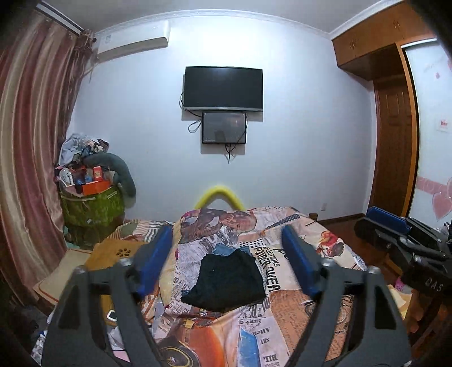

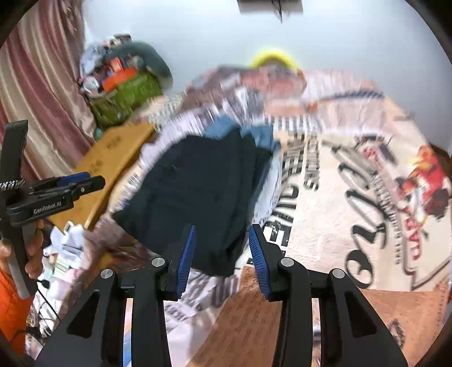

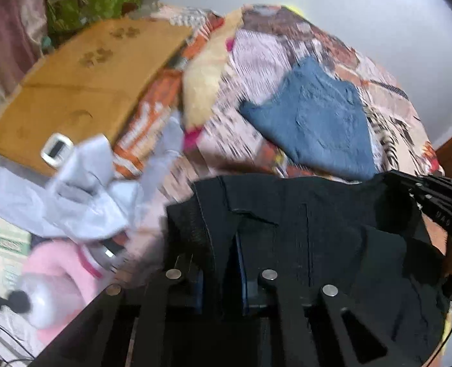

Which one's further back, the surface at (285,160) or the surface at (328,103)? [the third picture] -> the surface at (328,103)
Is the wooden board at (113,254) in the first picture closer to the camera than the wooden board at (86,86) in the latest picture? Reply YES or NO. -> NO
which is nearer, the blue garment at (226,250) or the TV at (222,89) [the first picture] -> the blue garment
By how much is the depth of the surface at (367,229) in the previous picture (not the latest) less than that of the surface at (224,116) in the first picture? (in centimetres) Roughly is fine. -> 130 cm
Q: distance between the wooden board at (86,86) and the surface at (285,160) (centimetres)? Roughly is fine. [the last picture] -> 36 cm
